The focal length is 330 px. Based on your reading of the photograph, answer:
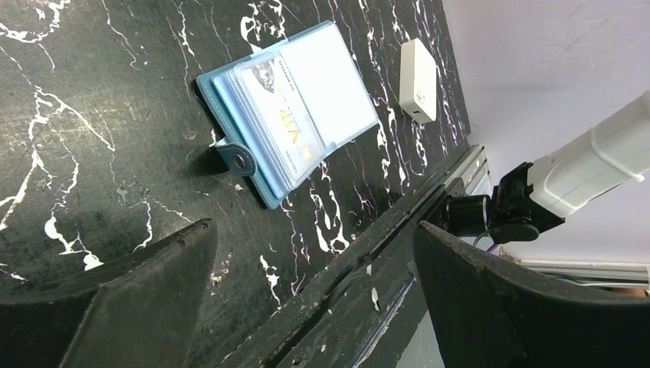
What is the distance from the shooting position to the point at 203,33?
0.224 metres

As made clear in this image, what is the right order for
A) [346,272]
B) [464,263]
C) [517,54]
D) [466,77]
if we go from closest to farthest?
1. [464,263]
2. [346,272]
3. [517,54]
4. [466,77]

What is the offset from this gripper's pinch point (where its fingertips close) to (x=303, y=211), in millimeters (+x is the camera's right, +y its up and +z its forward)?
(-11, -2, 131)

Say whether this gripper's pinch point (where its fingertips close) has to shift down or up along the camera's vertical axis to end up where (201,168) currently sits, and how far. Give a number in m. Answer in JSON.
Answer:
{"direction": "up", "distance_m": 0.030}

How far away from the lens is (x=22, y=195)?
145 millimetres

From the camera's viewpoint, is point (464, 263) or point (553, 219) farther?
point (553, 219)

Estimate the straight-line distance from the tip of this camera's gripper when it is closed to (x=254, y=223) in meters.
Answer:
0.101

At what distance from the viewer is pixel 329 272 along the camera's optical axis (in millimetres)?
300

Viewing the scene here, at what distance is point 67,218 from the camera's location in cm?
15.6

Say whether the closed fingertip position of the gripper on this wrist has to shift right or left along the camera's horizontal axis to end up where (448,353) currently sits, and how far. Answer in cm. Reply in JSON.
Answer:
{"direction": "right", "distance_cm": 4.6}

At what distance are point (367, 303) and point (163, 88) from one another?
0.892ft

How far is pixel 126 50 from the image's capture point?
18.4 cm

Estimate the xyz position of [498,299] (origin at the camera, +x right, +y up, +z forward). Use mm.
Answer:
(43, -27, 79)

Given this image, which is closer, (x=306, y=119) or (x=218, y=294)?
(x=218, y=294)

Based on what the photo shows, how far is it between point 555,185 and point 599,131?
2.81 inches

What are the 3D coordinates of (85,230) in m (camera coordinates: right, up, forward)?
(-0.115, -0.021, 0.161)

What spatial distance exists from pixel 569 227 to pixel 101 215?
2.666 ft

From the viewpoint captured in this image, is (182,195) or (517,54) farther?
(517,54)

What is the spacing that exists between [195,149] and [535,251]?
31.04 inches

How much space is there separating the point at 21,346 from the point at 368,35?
0.417 metres

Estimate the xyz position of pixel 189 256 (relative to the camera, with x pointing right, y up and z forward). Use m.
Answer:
(-0.046, -0.025, 0.118)

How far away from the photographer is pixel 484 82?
0.666 meters

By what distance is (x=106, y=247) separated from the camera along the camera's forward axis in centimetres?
16.7

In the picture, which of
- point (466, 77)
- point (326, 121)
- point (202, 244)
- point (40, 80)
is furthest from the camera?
point (466, 77)

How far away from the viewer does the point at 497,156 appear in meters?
0.717

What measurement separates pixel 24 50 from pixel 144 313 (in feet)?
0.477

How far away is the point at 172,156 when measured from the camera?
7.81 inches
